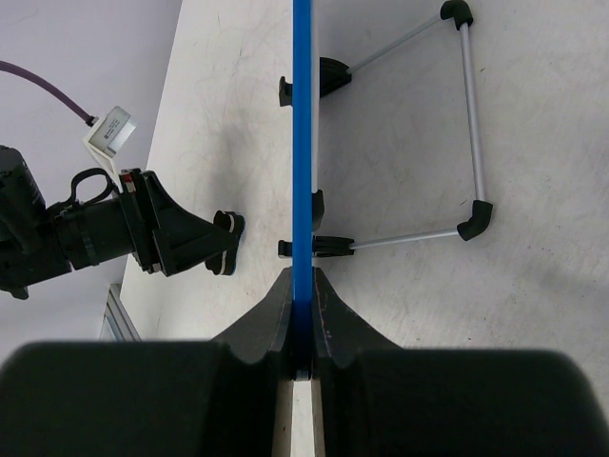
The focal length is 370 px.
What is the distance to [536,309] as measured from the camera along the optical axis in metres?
0.20

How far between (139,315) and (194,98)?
38.2 cm

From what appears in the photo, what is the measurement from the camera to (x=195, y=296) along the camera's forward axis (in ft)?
1.62

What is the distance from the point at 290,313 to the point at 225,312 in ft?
1.15

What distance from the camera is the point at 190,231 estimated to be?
374mm

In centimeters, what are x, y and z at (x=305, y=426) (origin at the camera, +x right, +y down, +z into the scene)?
(0.0, 16.6, 31.9)

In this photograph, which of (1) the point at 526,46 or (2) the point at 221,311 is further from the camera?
(2) the point at 221,311

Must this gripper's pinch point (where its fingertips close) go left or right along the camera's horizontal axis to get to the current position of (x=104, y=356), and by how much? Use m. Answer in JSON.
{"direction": "left", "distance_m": 0.017}

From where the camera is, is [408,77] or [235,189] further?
[235,189]

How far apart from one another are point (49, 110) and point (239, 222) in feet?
1.50

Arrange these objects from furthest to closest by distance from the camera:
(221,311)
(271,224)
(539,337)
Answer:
1. (221,311)
2. (271,224)
3. (539,337)

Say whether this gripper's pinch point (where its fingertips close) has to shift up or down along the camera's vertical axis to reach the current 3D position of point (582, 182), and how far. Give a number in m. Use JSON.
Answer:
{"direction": "up", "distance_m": 0.044}

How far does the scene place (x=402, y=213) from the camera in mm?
265

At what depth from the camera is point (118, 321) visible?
72.6 cm

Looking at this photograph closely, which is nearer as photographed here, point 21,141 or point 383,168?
point 383,168

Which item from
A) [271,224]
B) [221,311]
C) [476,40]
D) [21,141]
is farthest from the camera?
[21,141]

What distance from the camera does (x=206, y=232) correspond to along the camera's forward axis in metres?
0.39

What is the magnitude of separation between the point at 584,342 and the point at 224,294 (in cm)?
34.8

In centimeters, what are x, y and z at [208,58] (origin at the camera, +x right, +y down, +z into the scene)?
(-14.1, -25.4, 53.7)

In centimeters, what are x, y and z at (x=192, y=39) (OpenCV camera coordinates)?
(-18.1, -31.1, 59.1)

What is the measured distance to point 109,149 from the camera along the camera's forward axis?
0.33 meters

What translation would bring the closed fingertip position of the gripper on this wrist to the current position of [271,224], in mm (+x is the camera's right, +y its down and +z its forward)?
(-33, -27, 232)

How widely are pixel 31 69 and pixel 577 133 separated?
0.73 meters

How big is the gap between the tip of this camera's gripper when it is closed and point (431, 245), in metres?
0.13

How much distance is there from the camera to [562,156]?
19.4cm

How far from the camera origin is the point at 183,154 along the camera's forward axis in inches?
22.48

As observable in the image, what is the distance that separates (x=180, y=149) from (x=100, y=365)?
1.956 ft
